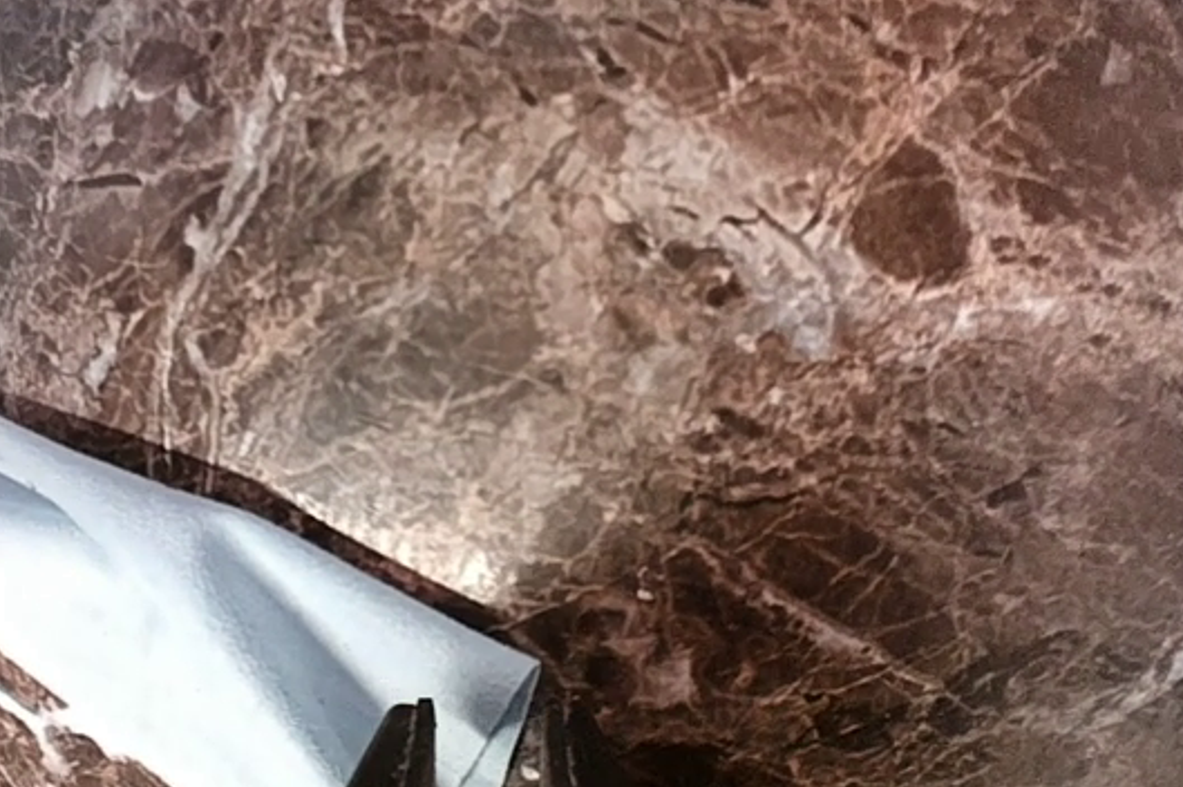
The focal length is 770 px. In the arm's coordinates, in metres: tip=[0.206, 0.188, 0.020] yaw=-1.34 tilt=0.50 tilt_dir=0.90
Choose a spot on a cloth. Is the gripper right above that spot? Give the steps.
Cloth: pixel (229, 658)
Going straight down, the gripper lands at: (507, 705)
Offset right in the picture ≈ -0.046 m
Offset up in the picture ≈ 0.000 m
Picture right, in the arm's axes = (cos(yaw), sin(yaw)) = (cos(-1.34), sin(-1.34)) = (0.229, -0.973)
Picture up, in the arm's axes = (-sin(yaw), cos(yaw)) = (0.973, 0.229)
Move = offset right * picture right + offset up * picture up = -0.046 * (0.229, -0.973) + 0.000 * (0.973, 0.229) = (-0.011, 0.045) m
Target = tip + move = (0.206, 0.188) + (-0.011, 0.045) = (0.195, 0.233) m
Length of the move = sqrt((-0.011)^2 + 0.045^2) = 0.046 m
Lined up (within 0.02 m)? 0.046 >= 0.02, so no
